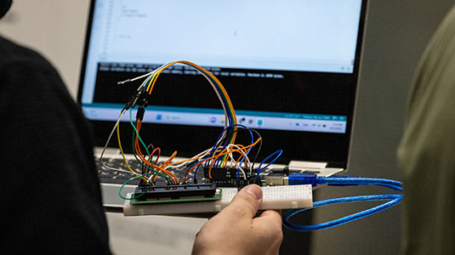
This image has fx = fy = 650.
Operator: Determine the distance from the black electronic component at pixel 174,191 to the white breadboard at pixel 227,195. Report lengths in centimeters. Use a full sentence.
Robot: The white breadboard at pixel 227,195 lies at a distance from the black electronic component at pixel 174,191 of about 4.9 centimeters.
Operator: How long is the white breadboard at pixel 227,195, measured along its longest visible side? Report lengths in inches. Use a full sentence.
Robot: End to end, the white breadboard at pixel 227,195 spans about 6.5 inches.
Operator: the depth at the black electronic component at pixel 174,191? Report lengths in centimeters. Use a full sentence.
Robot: The range from the camera to the black electronic component at pixel 174,191 is 56.0 centimeters.
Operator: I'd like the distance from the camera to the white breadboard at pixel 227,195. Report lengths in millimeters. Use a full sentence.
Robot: In camera coordinates, the white breadboard at pixel 227,195 has a depth of 577 millimeters.
